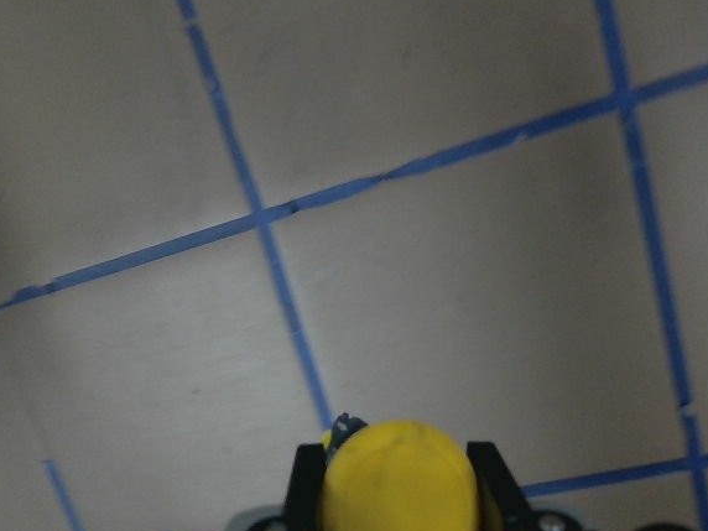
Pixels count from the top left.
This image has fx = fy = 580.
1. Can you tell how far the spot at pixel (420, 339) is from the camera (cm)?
39.6 centimetres.
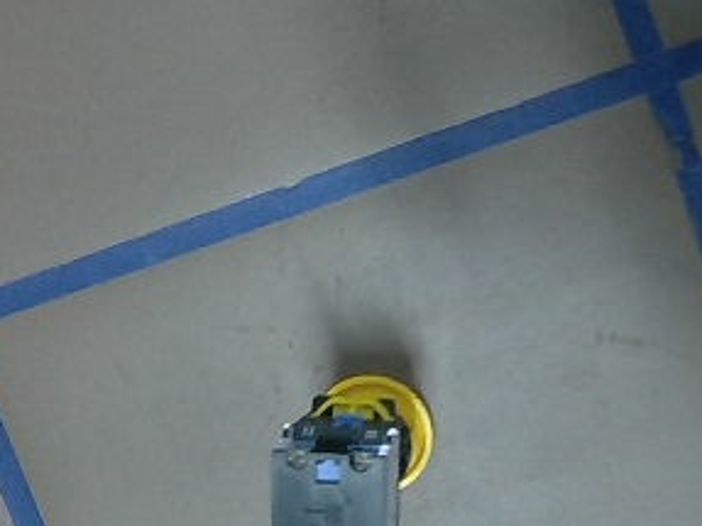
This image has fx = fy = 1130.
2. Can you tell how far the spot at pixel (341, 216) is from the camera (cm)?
31.7 centimetres.
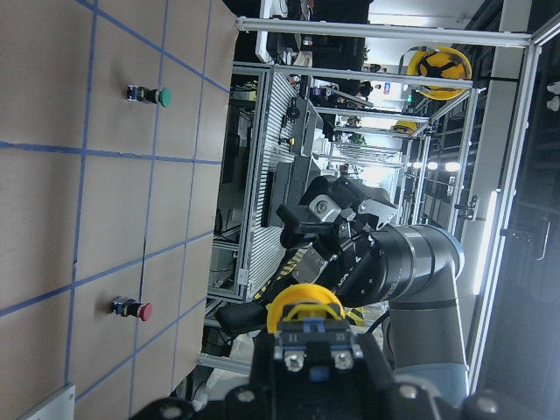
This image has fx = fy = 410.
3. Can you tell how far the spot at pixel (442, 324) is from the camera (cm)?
42.7 centimetres.
